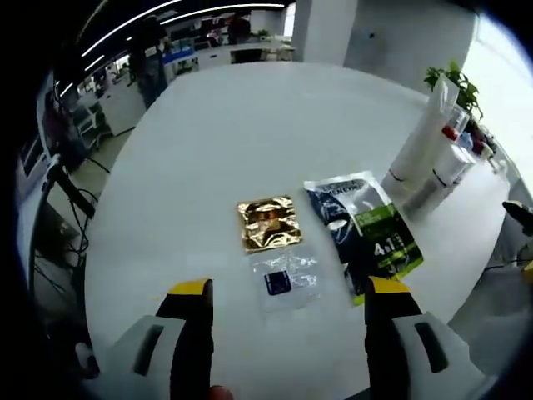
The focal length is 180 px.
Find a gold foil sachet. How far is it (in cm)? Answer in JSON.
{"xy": [271, 227], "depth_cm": 19.2}
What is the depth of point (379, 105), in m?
0.454
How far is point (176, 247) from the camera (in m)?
0.169
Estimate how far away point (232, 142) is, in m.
0.272
